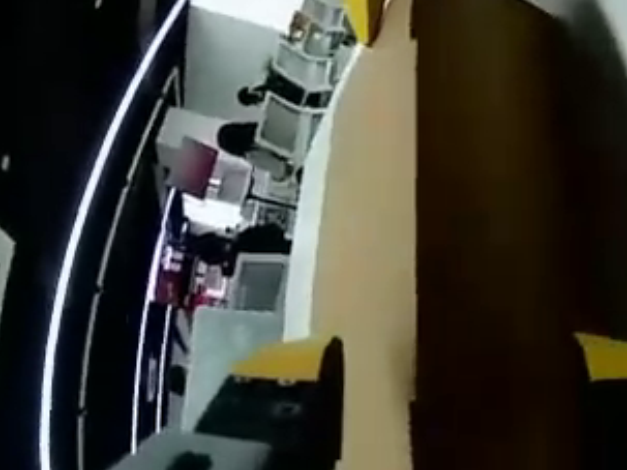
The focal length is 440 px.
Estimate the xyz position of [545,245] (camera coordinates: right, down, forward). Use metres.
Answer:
(0.086, 0.006, 0.148)

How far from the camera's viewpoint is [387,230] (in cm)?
15.8

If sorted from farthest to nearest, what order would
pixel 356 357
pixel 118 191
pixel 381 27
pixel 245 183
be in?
pixel 118 191
pixel 245 183
pixel 381 27
pixel 356 357

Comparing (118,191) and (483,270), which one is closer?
(483,270)

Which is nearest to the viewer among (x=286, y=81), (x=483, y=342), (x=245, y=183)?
(x=483, y=342)

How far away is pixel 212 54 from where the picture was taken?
217.44 inches

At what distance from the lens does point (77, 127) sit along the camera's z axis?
3569 mm

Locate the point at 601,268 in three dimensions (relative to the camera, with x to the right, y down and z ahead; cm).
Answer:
(12.1, 1.9, 15.9)

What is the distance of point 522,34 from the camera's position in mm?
193

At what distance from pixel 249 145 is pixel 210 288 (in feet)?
4.003

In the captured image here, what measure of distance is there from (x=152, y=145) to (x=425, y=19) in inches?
221.16

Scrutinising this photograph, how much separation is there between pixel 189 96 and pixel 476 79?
259.22 inches

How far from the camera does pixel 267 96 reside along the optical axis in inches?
118.02

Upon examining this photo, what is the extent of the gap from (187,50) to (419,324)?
244.70 inches

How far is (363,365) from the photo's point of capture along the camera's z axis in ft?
0.492

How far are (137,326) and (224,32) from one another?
385.2 centimetres

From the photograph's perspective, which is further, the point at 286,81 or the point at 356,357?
the point at 286,81

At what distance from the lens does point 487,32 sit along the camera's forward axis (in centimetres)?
18.3

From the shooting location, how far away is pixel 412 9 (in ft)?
0.582

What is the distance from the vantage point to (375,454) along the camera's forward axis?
0.402 ft

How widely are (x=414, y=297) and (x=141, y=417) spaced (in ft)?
18.647

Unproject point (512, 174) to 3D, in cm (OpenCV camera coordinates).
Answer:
(7.7, -2.2, 15.5)

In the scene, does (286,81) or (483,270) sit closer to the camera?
(483,270)
